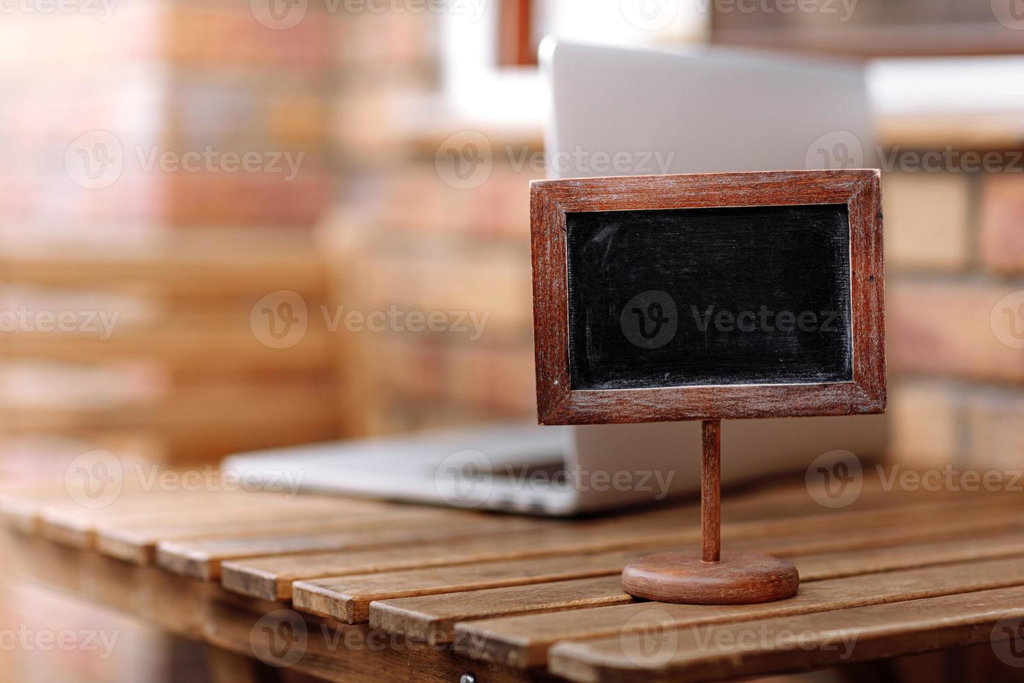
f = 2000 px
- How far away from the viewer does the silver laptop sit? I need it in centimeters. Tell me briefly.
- Roughly 96.8 cm.
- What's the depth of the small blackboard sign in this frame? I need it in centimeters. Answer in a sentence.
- The depth is 83.0 cm.
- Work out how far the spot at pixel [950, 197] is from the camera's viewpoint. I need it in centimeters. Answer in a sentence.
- The camera is 119.6 cm from the spot at pixel [950, 197].
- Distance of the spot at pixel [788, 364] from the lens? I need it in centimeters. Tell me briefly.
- About 82.5 cm from the camera.
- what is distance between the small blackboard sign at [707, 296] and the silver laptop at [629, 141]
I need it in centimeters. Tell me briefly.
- 16.0 cm or so.
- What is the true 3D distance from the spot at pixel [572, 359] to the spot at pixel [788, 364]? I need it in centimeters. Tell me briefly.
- Best guess: 8.9 cm.
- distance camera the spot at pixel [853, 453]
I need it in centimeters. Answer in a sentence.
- It's 112.5 cm away.
